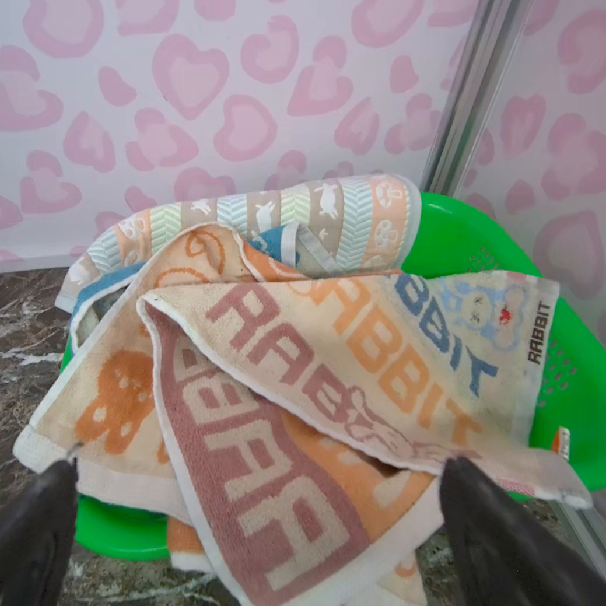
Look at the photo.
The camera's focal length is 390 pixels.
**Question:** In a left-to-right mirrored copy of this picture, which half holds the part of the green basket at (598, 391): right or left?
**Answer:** Left

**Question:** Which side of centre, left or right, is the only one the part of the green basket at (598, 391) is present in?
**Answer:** Right

